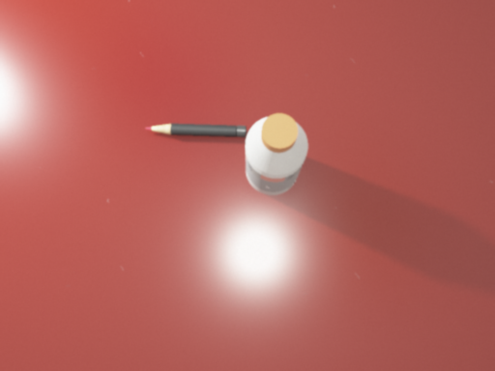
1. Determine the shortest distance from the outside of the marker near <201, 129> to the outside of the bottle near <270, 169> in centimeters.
1.7
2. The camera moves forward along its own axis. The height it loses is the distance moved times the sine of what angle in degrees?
76
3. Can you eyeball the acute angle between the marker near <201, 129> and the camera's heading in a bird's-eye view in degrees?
88
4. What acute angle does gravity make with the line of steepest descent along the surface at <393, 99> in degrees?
90
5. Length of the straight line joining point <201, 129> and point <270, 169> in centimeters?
12.0
